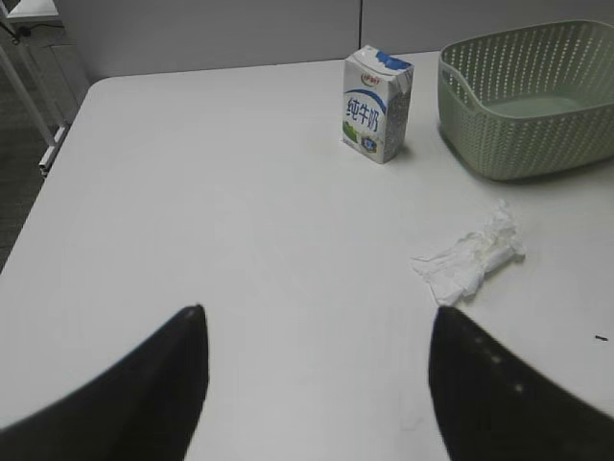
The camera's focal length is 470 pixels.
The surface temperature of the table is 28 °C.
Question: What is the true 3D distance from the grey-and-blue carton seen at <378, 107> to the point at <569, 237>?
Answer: around 0.211 m

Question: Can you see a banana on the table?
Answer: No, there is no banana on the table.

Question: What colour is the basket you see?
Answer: The basket is greyish green.

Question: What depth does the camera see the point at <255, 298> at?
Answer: around 0.394 m

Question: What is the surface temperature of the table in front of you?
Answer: 28 °C

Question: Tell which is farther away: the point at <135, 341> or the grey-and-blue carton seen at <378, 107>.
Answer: the grey-and-blue carton seen at <378, 107>

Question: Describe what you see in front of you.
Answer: I see a mostly clear table with a milk carton and an open basket near its far edge. A crumpled, thin piece of material lies closer to me on the right. Two dark, blurry gripper fingers show at the bottom of the view.

